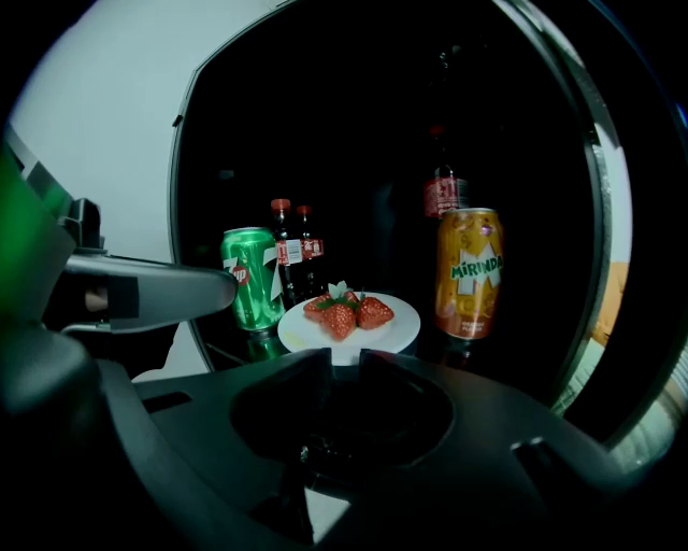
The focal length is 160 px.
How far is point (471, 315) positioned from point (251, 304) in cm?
21.0

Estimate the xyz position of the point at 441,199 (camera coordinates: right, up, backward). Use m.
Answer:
(0.111, 0.084, -0.161)

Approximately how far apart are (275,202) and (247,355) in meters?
0.20

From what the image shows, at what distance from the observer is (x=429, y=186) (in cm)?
17.0

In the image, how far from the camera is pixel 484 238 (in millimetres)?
101

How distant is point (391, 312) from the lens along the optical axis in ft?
0.51

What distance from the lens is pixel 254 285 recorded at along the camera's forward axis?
155 millimetres

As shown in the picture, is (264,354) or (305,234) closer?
(264,354)

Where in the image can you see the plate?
[400, 325]

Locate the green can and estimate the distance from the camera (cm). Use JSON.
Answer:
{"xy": [252, 278], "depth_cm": 15.4}

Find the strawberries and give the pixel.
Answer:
(349, 312)

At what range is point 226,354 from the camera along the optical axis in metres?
0.12

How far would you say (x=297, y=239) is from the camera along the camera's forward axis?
0.22m

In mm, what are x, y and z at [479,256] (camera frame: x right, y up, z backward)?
(105, 12, -104)

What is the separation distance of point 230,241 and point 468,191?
26.5 centimetres

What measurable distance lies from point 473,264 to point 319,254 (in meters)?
0.23

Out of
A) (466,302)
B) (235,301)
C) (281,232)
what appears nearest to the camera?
(466,302)

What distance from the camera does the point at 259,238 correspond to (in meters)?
0.16

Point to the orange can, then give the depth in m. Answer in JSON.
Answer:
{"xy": [470, 272], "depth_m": 0.110}

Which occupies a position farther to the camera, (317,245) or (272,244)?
(317,245)

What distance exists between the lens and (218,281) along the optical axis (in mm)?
81
